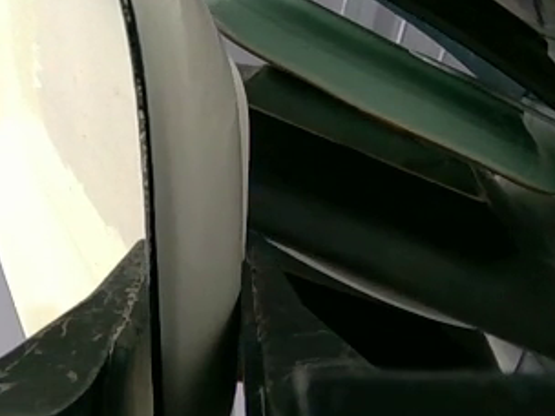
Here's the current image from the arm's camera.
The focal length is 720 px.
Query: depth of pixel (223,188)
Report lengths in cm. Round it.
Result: 12 cm
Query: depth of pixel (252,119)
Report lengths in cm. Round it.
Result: 26 cm
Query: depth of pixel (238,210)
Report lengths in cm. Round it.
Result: 12 cm
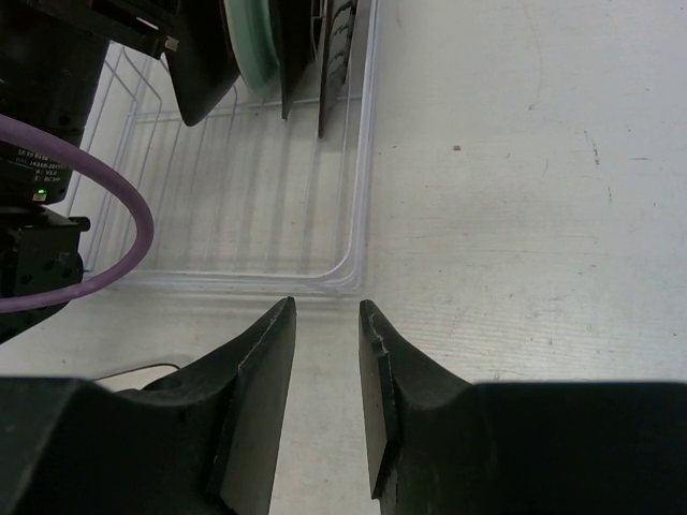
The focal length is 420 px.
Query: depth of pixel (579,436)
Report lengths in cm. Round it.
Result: 3 cm
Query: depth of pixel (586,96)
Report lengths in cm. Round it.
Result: 36 cm
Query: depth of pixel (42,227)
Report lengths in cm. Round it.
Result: 24 cm
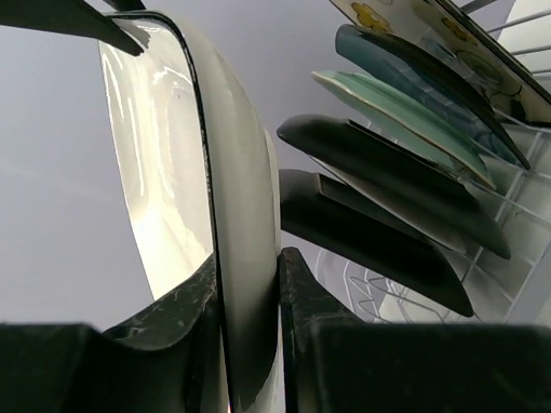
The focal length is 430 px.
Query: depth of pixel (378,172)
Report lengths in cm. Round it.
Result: 30 cm
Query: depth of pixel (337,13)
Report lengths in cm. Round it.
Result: 50 cm
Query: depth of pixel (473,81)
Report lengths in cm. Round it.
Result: 38 cm
